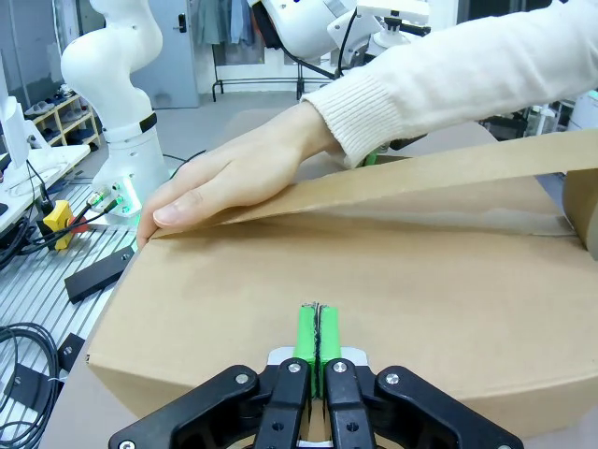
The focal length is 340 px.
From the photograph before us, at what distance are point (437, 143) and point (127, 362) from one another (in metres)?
0.625

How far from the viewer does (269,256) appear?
0.215 meters

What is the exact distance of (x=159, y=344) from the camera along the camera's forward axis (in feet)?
0.526

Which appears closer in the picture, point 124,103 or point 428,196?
point 428,196

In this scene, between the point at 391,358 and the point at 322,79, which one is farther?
the point at 322,79

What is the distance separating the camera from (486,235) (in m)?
0.227

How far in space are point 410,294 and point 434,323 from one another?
0.078 ft

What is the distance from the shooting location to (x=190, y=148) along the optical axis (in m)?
2.625

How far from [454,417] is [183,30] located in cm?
375.9

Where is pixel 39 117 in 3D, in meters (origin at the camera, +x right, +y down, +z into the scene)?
(-2.152, -0.943, 2.091)

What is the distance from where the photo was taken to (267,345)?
0.161 meters

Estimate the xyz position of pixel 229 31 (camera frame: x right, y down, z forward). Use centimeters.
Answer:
(-78.3, -221.1, 324.0)

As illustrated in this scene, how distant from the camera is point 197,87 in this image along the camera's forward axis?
337.3cm

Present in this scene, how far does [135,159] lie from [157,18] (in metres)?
3.231

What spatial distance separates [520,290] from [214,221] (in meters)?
0.213

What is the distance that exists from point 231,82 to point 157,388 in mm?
4111

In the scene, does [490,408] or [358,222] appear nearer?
[490,408]

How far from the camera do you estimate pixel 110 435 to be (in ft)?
0.665

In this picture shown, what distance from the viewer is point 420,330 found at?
165 millimetres

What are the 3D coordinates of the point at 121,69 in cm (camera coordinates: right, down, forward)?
(-31.6, -28.5, 49.1)

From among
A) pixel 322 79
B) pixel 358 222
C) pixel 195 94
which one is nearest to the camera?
pixel 358 222

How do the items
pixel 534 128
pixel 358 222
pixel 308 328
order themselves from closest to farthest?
pixel 308 328
pixel 358 222
pixel 534 128

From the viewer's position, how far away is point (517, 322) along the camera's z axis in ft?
0.531
